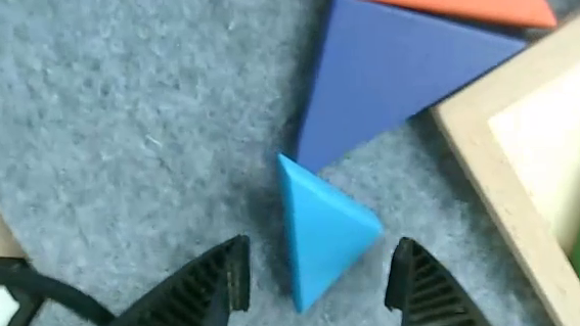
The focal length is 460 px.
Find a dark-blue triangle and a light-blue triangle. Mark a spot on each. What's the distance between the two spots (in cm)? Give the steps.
Dark-blue triangle: at (385, 72), depth ≈ 11.0 cm
Light-blue triangle: at (324, 229), depth ≈ 11.4 cm
Offset in the image plane ≈ 4.1 cm
Depth offset = 11.4 - 11.0 = 0.4 cm
Straight-line distance = √(offset in the image plane² + depth offset²) = √(4.1² + 0.4²) = 4.1 cm
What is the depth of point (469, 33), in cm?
10.8
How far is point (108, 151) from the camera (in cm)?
12.2
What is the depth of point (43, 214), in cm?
12.5
